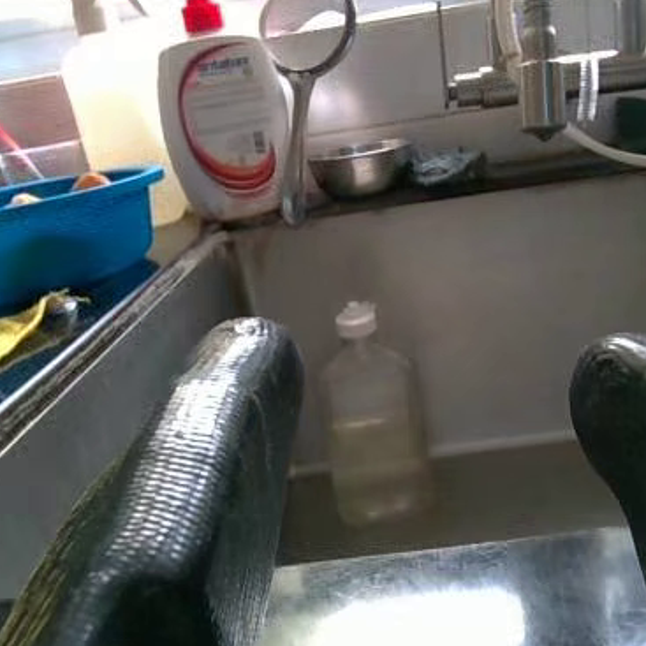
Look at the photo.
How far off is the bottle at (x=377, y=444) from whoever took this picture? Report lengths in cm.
52.5
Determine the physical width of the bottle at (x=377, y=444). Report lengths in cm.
7.0
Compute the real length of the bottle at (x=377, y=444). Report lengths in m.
0.171
